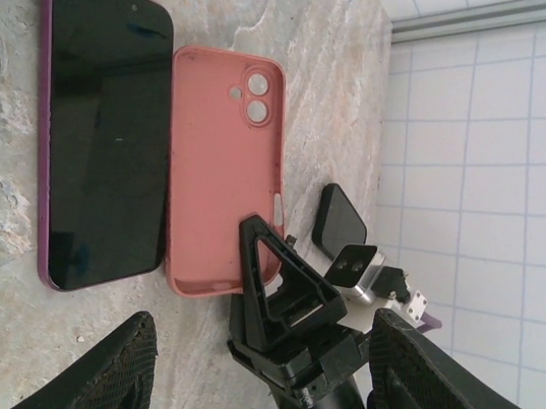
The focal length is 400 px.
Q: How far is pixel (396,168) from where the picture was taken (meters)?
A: 0.680 meters or so.
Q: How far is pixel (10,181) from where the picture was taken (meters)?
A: 0.161 meters or so.
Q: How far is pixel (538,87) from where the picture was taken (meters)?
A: 0.589 meters or so.
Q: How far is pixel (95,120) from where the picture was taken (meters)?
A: 0.184 meters or so.
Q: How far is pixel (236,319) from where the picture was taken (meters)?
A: 0.268 meters or so.
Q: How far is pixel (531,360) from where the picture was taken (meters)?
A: 0.565 meters or so.
